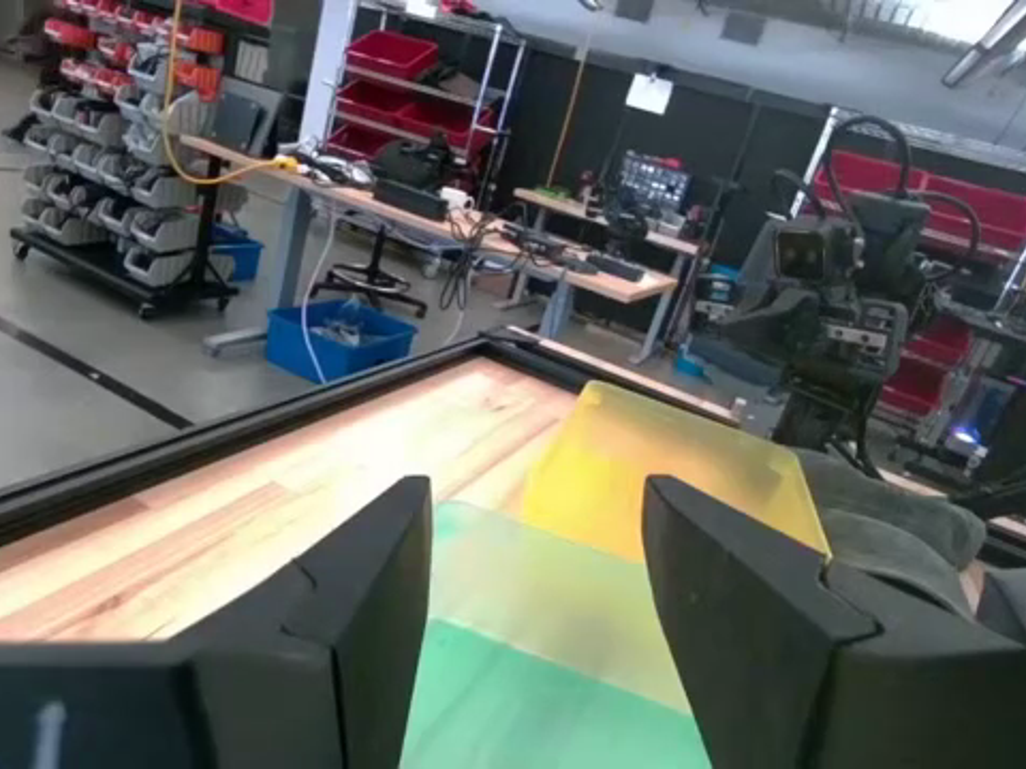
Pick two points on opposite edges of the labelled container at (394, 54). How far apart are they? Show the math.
Real size: about 62.6 cm
Edge pixels: (353, 44), (432, 64)
Size in pixels = sqrt((432 - 353)^2 + (64 - 44)^2) = 81 px
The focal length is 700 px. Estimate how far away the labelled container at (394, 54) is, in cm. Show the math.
Distance = focal length * real size / size in pixels = 700 * 62.6 / 81 = 541.0 cm
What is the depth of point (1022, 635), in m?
0.518
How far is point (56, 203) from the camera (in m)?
3.108
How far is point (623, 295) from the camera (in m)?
2.109
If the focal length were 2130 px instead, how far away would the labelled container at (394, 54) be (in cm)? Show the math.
Distance = focal length * real size / size in pixels = 2130 * 62.6 / 81 = 1646.1 cm
